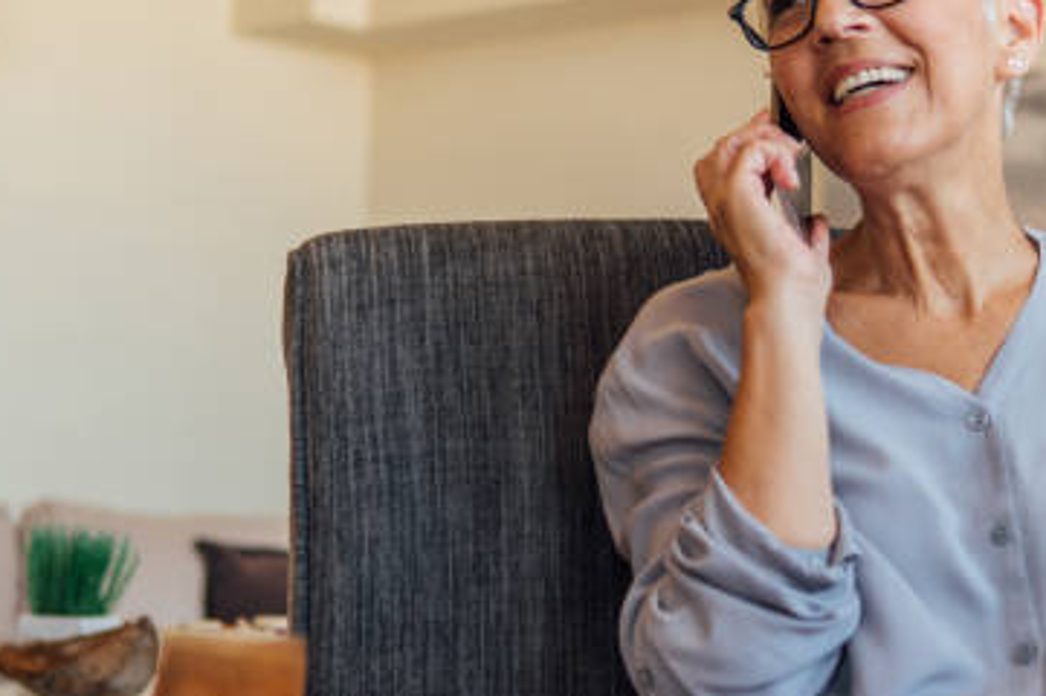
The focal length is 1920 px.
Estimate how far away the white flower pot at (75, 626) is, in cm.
285.2
